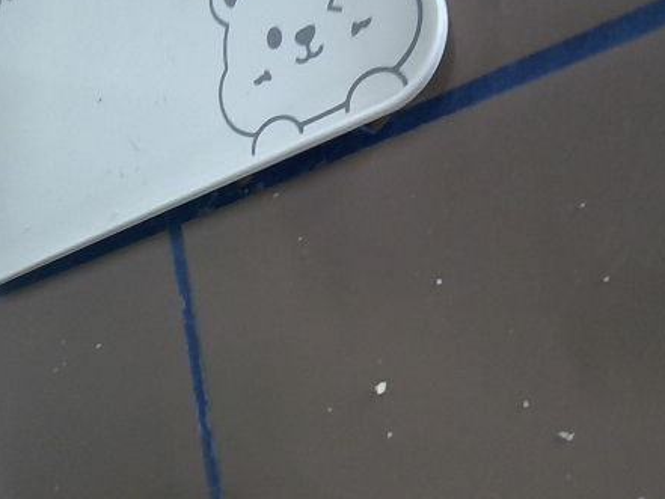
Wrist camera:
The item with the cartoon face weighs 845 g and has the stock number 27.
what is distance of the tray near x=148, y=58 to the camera 15.0 in
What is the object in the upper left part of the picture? It looks like a white tray with a cartoon animal drawn on it.
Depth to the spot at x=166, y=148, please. 14.7 in
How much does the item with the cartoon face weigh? 845 g
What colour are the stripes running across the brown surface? The stripes are dark blue.
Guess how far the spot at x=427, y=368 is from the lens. 11.2 in
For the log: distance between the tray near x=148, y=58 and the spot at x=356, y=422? 8.9 in
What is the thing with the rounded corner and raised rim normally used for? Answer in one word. Carrying
